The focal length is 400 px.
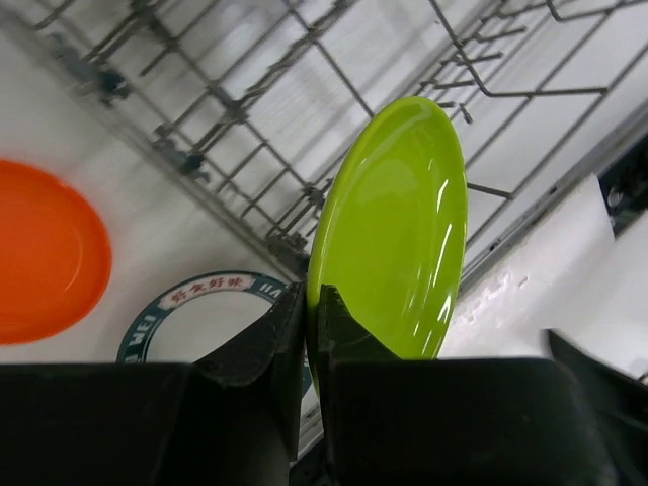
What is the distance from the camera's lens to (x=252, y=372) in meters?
0.069

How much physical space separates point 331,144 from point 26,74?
0.247 m

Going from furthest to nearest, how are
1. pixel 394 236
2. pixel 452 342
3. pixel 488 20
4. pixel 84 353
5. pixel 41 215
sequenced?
pixel 452 342 → pixel 488 20 → pixel 84 353 → pixel 41 215 → pixel 394 236

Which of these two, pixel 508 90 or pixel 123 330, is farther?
pixel 508 90

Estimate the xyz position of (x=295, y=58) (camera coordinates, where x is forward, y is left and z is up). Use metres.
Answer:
(0.352, 0.028, 0.170)

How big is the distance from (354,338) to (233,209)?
11.87 inches

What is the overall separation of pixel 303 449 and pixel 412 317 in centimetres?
34.6

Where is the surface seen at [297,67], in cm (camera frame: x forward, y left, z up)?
(35.5, 2.7, 16.3)

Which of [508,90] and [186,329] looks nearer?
[186,329]

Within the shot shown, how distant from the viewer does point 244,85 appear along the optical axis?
34.3 centimetres

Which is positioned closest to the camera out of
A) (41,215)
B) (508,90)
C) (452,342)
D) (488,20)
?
(41,215)

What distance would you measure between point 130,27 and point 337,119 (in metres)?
0.187

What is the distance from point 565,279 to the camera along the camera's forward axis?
0.582 meters

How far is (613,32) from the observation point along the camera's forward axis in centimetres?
48.4

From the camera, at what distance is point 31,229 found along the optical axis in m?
0.311

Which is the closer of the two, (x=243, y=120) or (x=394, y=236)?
(x=394, y=236)

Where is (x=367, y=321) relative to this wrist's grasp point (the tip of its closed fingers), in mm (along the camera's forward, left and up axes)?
(59, -27, -22)

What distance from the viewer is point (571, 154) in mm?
520

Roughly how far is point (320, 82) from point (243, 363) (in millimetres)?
341

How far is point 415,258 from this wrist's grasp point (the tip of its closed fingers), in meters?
0.095

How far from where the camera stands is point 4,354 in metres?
0.335

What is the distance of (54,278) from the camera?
0.326m

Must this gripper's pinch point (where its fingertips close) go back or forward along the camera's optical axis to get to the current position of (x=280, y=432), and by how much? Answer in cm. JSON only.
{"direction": "back", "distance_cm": 7.5}

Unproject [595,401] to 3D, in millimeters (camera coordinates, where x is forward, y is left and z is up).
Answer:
(191, -131, -74)

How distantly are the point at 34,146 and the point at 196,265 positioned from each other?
6.17 inches

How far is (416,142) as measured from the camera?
0.186 metres

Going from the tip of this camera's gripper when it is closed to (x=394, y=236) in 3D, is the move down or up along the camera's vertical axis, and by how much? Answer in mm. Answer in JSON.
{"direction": "up", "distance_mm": 23}
